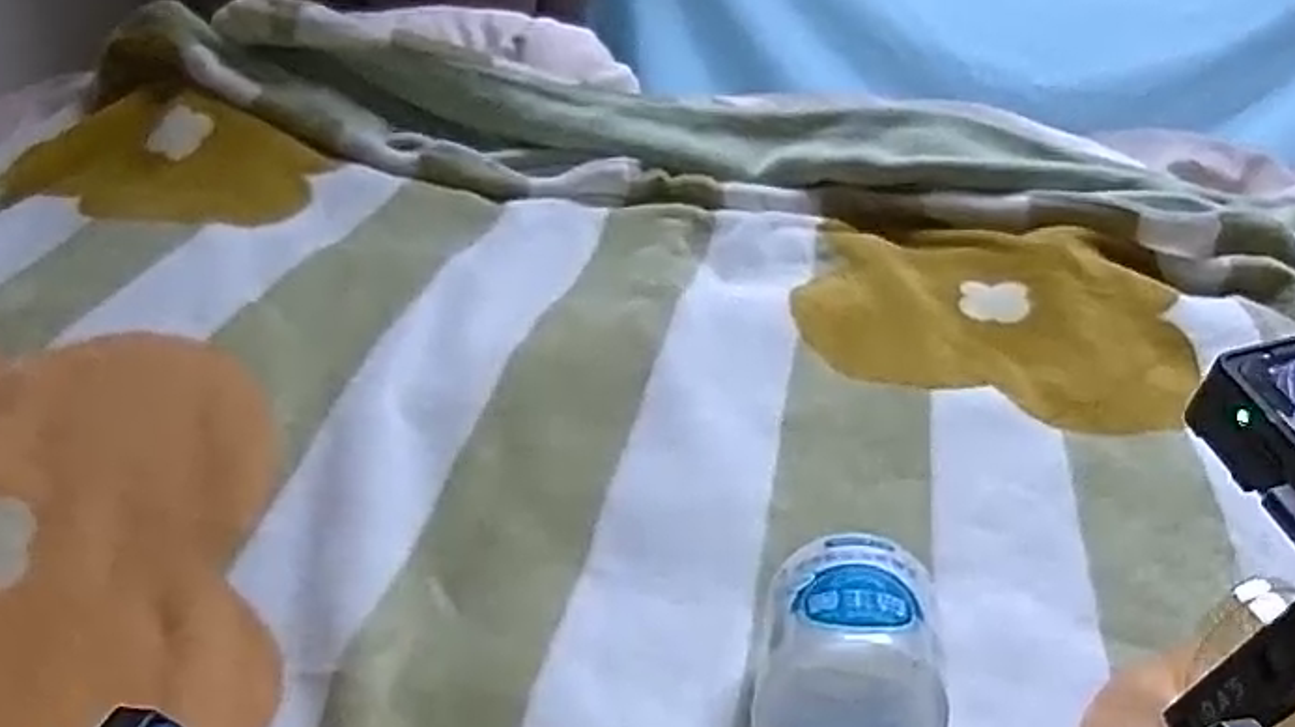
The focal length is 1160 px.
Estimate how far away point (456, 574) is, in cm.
43.6
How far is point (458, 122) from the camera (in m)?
0.787
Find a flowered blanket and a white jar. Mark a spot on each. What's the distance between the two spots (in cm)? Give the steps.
Flowered blanket: at (374, 412), depth ≈ 51.0 cm
White jar: at (853, 707), depth ≈ 33.6 cm
Difference across the image ≈ 21.1 cm
Depth difference = 51.0 - 33.6 = 17.4 cm
Total distance = √(difference across the image² + depth difference²) = √(21.1² + 17.4²) = 27.3 cm
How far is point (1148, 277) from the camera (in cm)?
69.6
